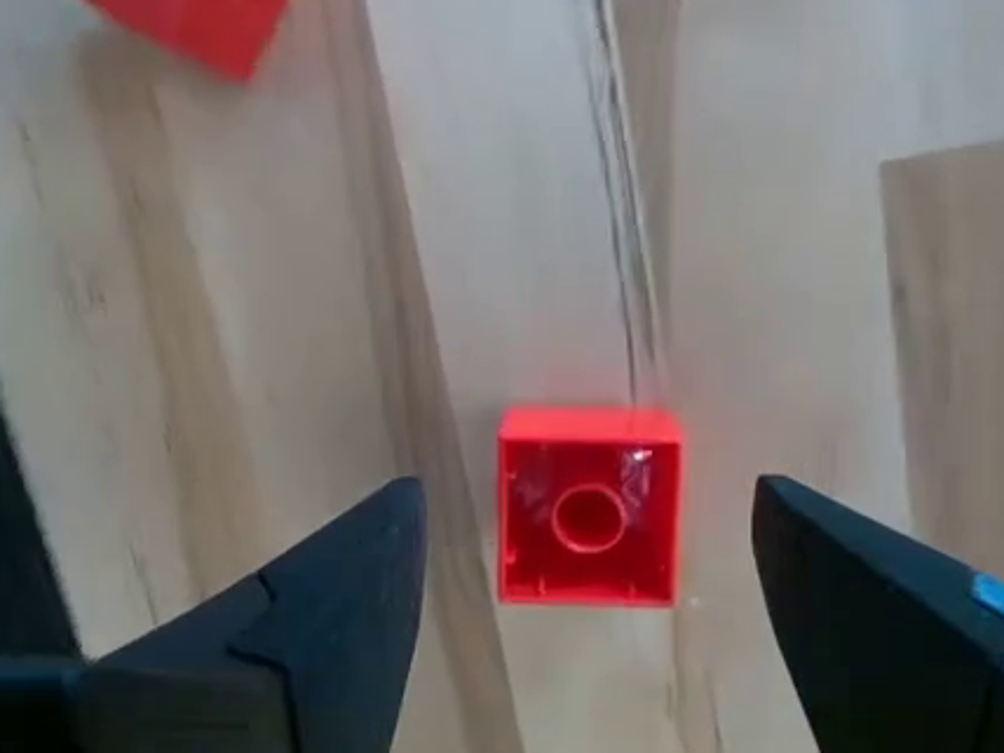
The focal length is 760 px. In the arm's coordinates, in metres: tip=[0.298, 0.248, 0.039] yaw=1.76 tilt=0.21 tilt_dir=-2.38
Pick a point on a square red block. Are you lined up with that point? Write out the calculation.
Square red block: at (585, 510)
Going straight down, the gripper lands at: (602, 459)
Offset right in the image: about -0.003 m
Offset up in the image: about -0.011 m
Image right, in the arm's axes = (cos(yaw), sin(yaw)) = (cos(1.76), sin(1.76)) = (-0.188, 0.982)
Image up, in the arm's axes = (-sin(yaw), cos(yaw)) = (-0.982, -0.188)
Move = offset right * image right + offset up * image up = -0.003 * (-0.188, 0.982) + (-0.011) * (-0.982, -0.188) = (0.011, -0.001) m
New position = tip + move = (0.298, 0.248) + (0.011, -0.001) = (0.309, 0.247) m
Distance to move = sqrt(0.011^2 + (-0.001)^2) = 0.011 m
Lined up (within 0.02 m)? 0.011 < 0.02, so yes
